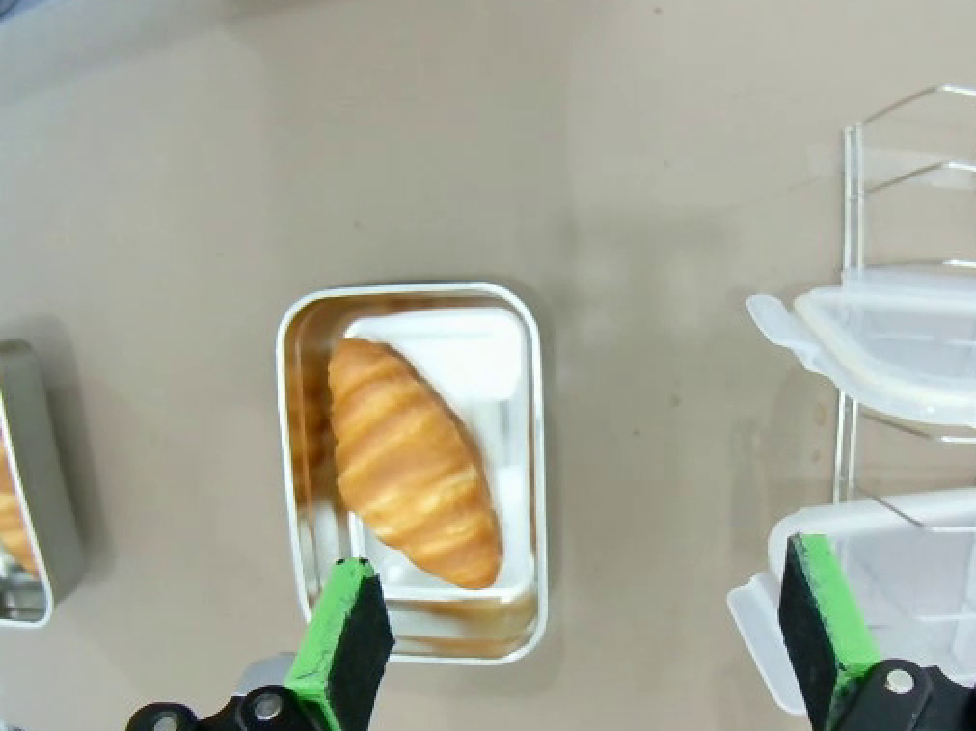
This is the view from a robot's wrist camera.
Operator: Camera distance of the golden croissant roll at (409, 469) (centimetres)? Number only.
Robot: 32.9
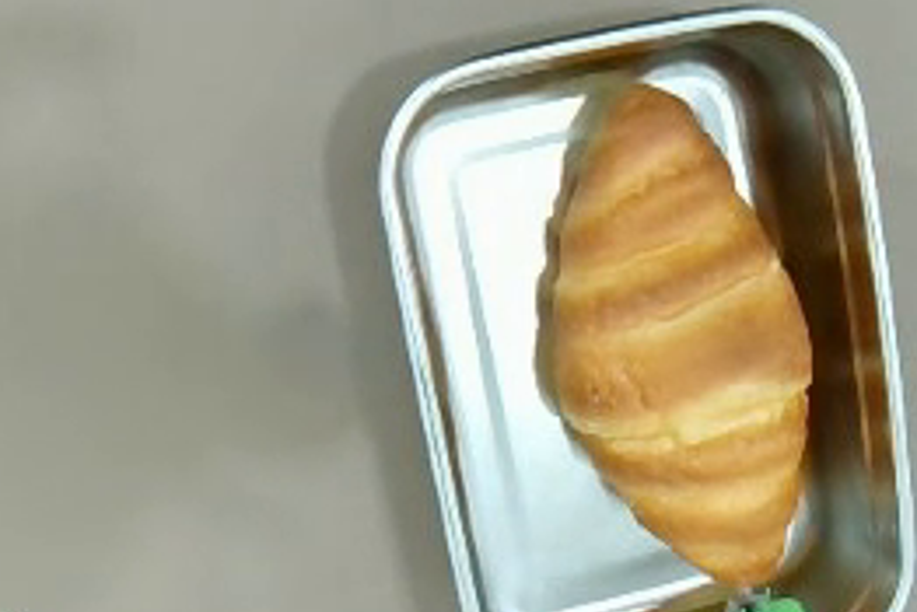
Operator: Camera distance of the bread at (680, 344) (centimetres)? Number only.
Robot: 32.0
